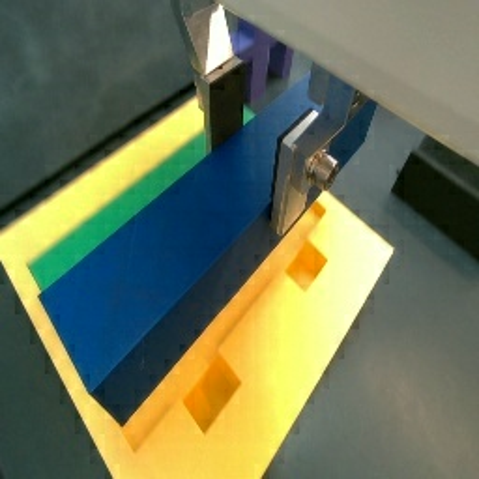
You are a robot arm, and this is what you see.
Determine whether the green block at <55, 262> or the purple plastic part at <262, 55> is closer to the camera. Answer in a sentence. Between the green block at <55, 262> and the purple plastic part at <262, 55>, the one more in the foreground is the green block.
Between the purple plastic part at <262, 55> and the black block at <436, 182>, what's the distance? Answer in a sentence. The straight-line distance between the purple plastic part at <262, 55> and the black block at <436, 182> is 23.6 cm.
